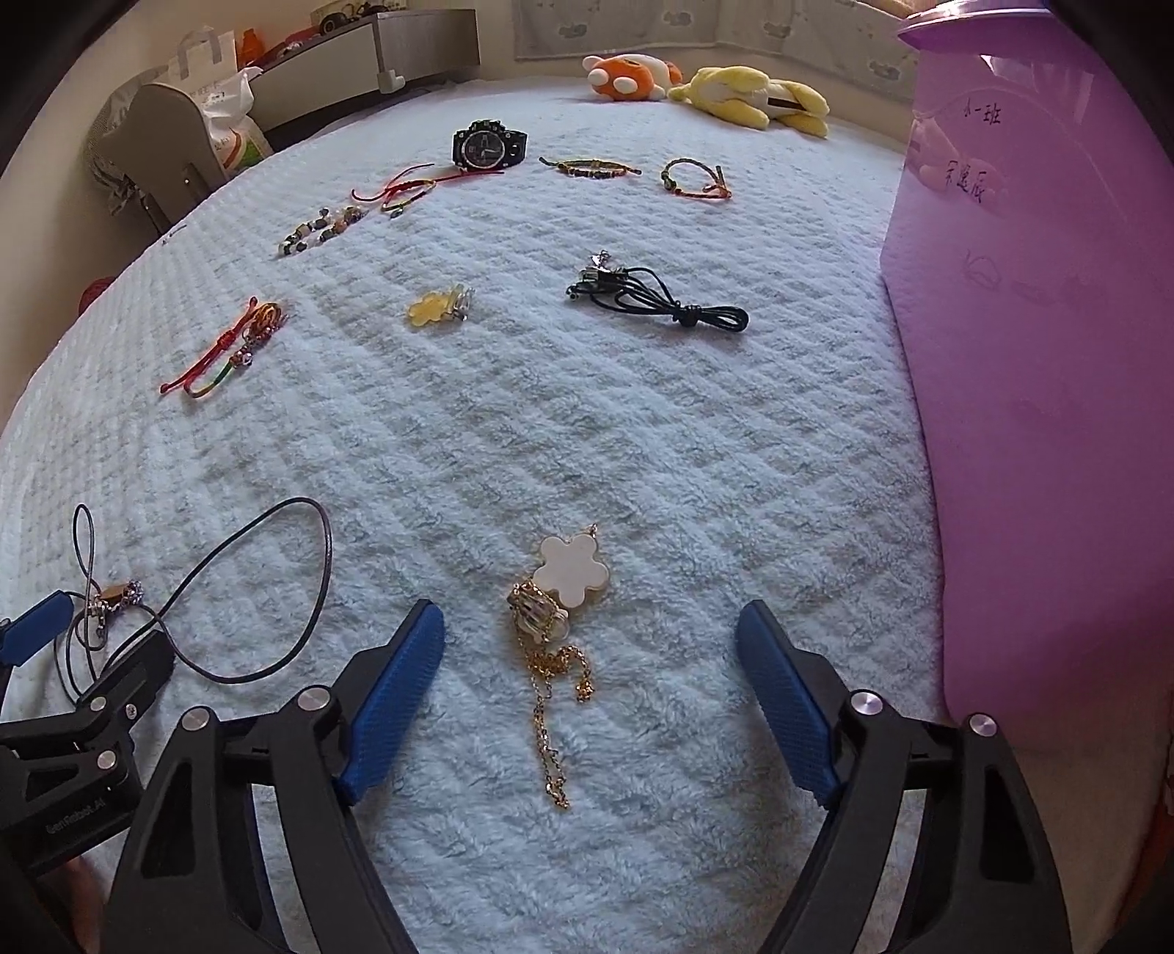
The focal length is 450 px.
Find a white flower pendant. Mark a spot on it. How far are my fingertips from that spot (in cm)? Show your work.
Where the fingertips would meet: pixel (593, 625), depth ≈ 12.9 cm
White flower pendant: pixel (569, 569), depth ≈ 12.0 cm
Forward = object depth - fingertip depth = 12.0 - 12.9 = -0.9 cm
Right of the fingertips ≈ -0.6 cm
Down from the fingertips ≈ -1.8 cm
Straight-line distance = √(forward² + right² + down²) = √((-0.9)² + (-0.6)² + (-1.8)²) = 2.1 cm
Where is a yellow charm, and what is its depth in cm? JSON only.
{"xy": [437, 305], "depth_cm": 18.3}
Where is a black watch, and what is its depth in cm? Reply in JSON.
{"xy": [489, 145], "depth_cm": 29.7}
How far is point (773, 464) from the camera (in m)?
0.140
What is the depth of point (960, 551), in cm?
10.5
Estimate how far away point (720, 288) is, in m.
0.196
